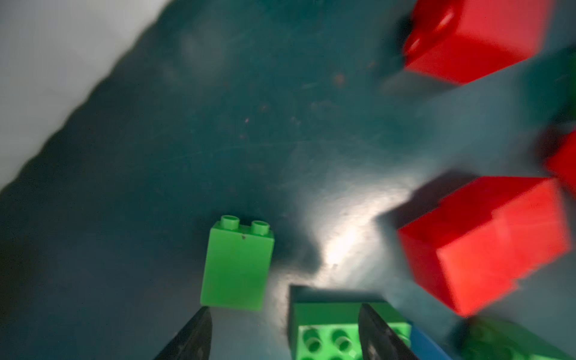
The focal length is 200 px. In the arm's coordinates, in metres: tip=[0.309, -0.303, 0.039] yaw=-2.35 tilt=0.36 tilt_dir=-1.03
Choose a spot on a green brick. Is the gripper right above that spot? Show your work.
Green brick: at (501, 340)
Going straight down, the gripper lands at: (277, 280)
Offset right in the picture: about 0.143 m
Offset up in the picture: about -0.040 m
Picture right, in the arm's axes = (cos(yaw), sin(yaw)) = (cos(-2.35), sin(-2.35)) = (-0.703, -0.711)
Picture up, in the arm's axes = (-sin(yaw), cos(yaw)) = (0.711, -0.703)
Move = offset right * picture right + offset up * picture up = 0.143 * (-0.703, -0.711) + (-0.040) * (0.711, -0.703) = (-0.129, -0.074) m
New position = tip + move = (0.309, -0.303) + (-0.129, -0.074) = (0.180, -0.377) m
Length of the move = sqrt((-0.129)^2 + (-0.074)^2) = 0.149 m
Lined up (within 0.02 m)? 0.149 >= 0.02, so no
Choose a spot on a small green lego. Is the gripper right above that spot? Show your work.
Small green lego: at (241, 245)
Going straight down, the gripper lands at: (277, 280)
Offset right in the picture: about -0.019 m
Offset up in the picture: about 0.026 m
Picture right, in the arm's axes = (cos(yaw), sin(yaw)) = (cos(-2.35), sin(-2.35)) = (-0.703, -0.711)
Picture up, in the arm's axes = (-sin(yaw), cos(yaw)) = (0.711, -0.703)
Move = offset right * picture right + offset up * picture up = -0.019 * (-0.703, -0.711) + 0.026 * (0.711, -0.703) = (0.032, -0.005) m
New position = tip + move = (0.309, -0.303) + (0.032, -0.005) = (0.341, -0.308) m
Length of the move = sqrt(0.032^2 + (-0.005)^2) = 0.032 m
Lined up (within 0.02 m)? 0.032 >= 0.02, so no
